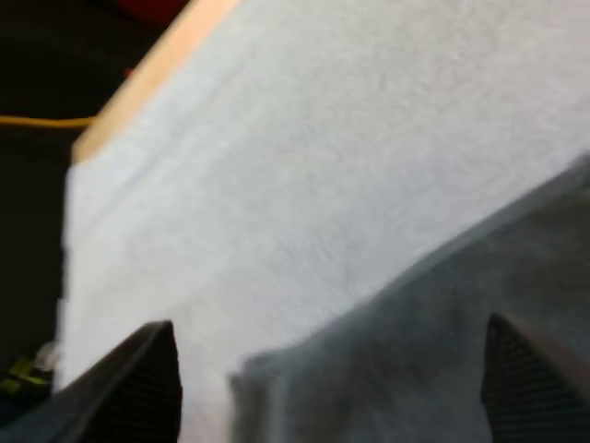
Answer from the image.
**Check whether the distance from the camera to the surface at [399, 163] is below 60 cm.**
Yes

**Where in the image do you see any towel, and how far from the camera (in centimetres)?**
[442, 323], 24.2 cm

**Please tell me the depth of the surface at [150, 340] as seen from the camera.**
Maybe 9.6 cm.

